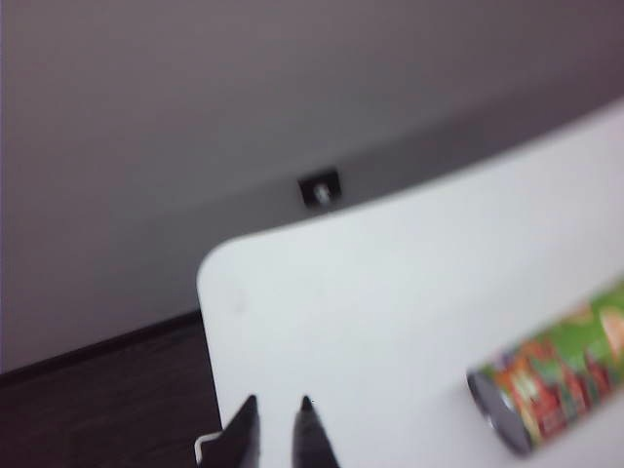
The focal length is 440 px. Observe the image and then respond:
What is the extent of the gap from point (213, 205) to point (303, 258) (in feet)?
1.643

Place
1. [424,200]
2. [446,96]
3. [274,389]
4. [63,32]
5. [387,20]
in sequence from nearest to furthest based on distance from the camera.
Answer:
[274,389]
[424,200]
[63,32]
[387,20]
[446,96]

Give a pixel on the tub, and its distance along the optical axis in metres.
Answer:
(556, 391), 0.307 metres

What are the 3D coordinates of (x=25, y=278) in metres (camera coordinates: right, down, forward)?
(-0.614, 0.090, 0.927)

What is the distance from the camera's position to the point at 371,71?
2.600ft

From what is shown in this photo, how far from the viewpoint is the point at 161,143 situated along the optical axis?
77.1cm

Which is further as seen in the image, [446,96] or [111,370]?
[111,370]

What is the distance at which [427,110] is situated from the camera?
2.991 feet

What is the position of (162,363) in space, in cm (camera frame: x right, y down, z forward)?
(-41.9, 34.0, 118.0)

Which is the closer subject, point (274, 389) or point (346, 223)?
point (274, 389)

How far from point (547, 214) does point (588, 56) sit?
67.9 cm

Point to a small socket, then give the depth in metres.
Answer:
[321, 188], 1.001 metres

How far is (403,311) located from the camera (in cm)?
42.8

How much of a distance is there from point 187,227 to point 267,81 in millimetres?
382

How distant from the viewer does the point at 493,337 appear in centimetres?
40.0

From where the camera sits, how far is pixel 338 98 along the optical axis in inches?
32.19

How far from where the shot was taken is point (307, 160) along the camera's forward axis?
91.8cm

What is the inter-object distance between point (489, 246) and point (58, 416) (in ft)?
3.905

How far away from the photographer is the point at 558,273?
1.389ft
